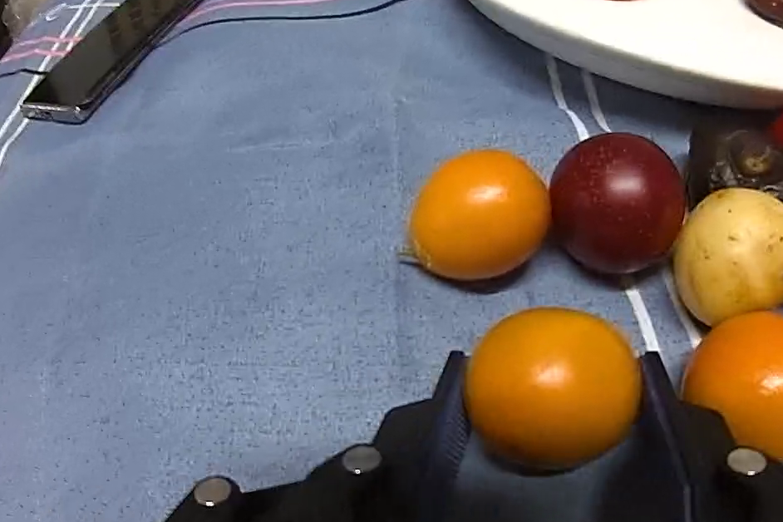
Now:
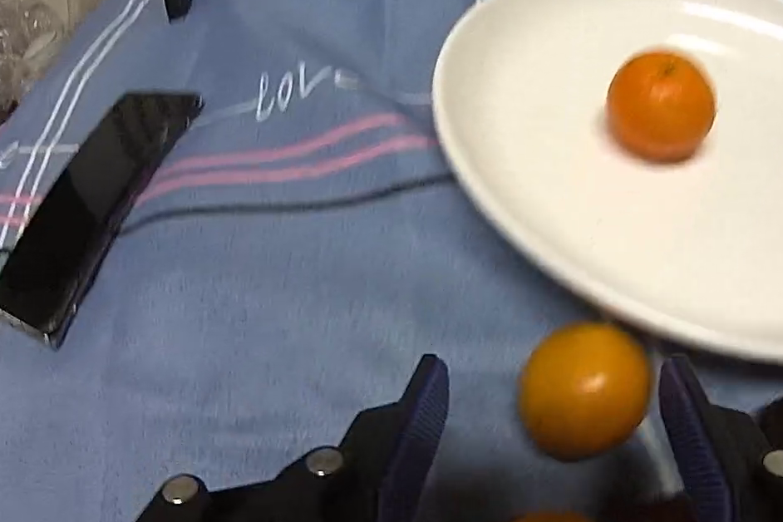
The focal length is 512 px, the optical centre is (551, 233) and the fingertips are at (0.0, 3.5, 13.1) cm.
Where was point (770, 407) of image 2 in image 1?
[692, 132]
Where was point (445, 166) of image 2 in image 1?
out of view
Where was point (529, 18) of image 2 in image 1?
out of view
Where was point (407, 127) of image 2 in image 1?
out of view
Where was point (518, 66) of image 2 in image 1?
out of view
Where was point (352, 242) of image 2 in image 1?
[359, 31]
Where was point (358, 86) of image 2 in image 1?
out of view
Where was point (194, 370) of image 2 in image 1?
[210, 112]
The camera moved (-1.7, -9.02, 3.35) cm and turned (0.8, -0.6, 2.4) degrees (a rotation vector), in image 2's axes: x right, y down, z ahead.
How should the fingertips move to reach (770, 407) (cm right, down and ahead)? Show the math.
Match in image 1: (692, 132)
Lens distortion: too large to triangulate
Depth ≈ 14.3 cm
Right of the camera ≈ 6.9 cm
Down from the camera ≈ 5.4 cm
From the fingertips = (right, down, depth) − fingertips = (6.9, 5.4, 14.3) − (0.0, 3.5, 13.1) = (6.9, 1.9, 1.2) cm
Between the fingers? no
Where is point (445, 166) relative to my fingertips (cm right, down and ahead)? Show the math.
Match in image 1: out of view, so can't triangulate
Depth ≈ 19.4 cm
Right of the camera = (x − centre x) × depth / focal length = (445 − 551) × 19.4 / 512 = -4.0 cm
Down from the camera = (y − centre y) × depth / focal length = (166 − 233) × 19.4 / 512 = -2.5 cm
From the fingertips = (right, down, depth) − fingertips = (-4.0, -2.5, 19.4) − (0.0, 3.5, 13.1) = (-4.0, -6.0, 6.3) cm
Between the fingers? no
